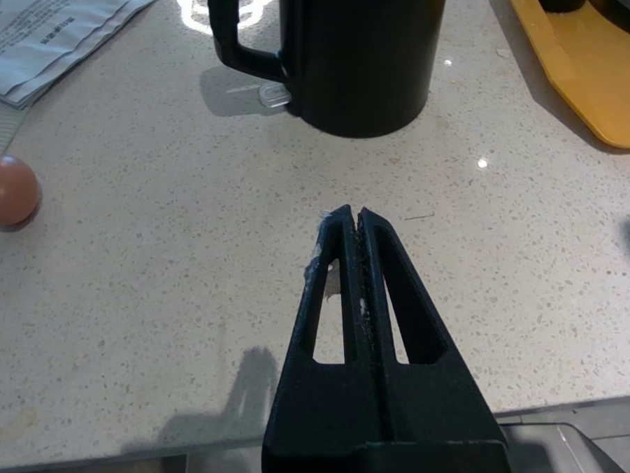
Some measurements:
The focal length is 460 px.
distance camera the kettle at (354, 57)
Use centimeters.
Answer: 33.7 centimeters
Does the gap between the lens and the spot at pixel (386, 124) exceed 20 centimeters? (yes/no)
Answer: yes
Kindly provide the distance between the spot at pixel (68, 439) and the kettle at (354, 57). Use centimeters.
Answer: 32.5 centimeters
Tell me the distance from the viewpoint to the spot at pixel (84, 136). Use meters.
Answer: 0.406 meters
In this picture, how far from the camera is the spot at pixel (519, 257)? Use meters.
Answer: 0.342 meters
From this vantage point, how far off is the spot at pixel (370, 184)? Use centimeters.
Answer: 37.7 centimeters
